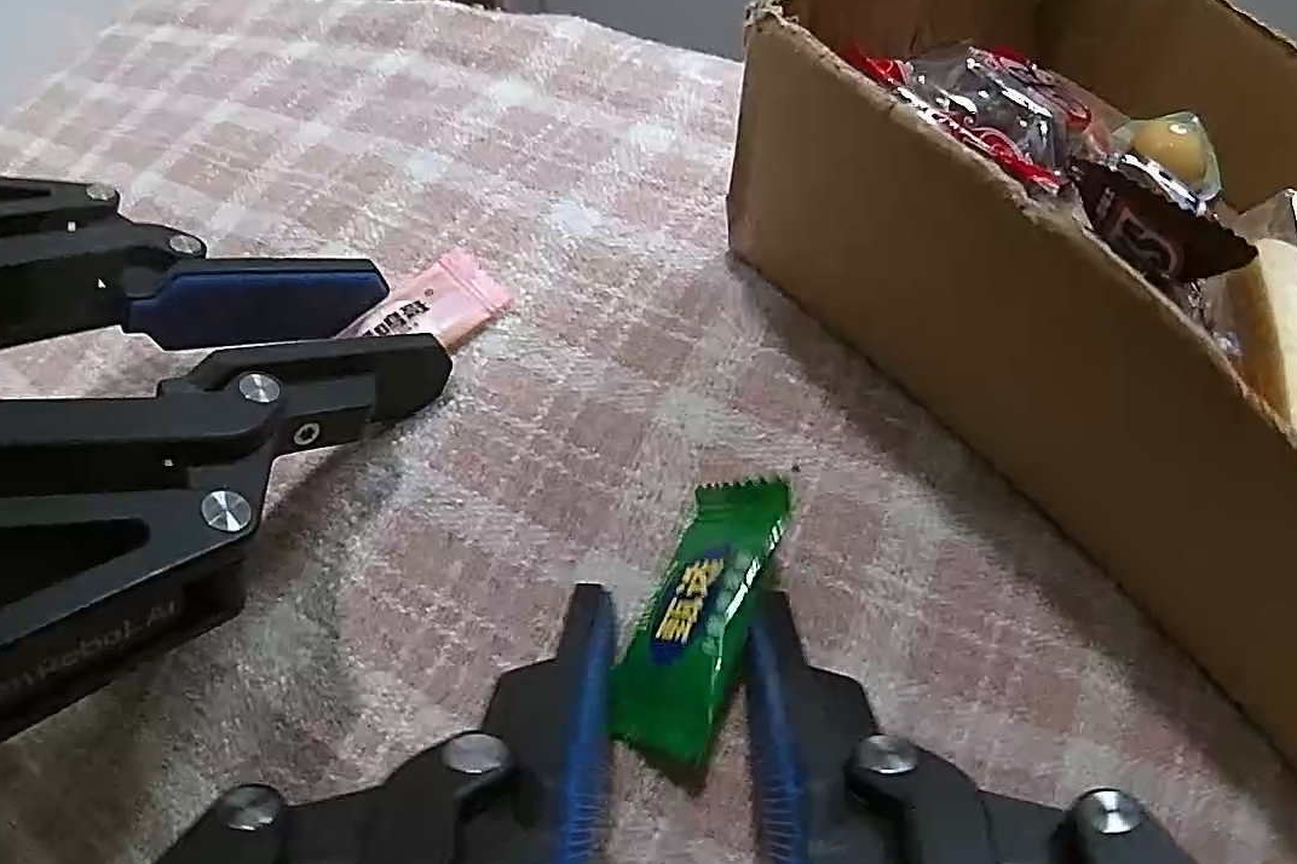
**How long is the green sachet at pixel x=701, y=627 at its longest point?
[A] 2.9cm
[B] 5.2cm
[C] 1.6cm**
[B]

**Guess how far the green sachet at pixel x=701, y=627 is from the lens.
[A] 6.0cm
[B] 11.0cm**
[B]

